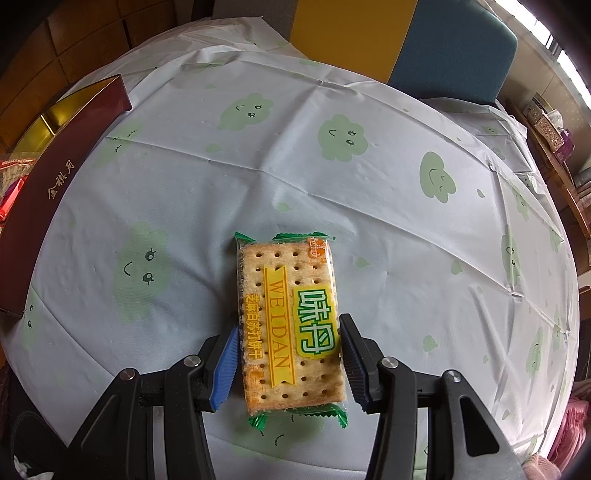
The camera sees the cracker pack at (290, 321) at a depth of 0.103 meters.
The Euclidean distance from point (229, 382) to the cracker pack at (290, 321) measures 0.040 meters.
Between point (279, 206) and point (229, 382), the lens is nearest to point (229, 382).
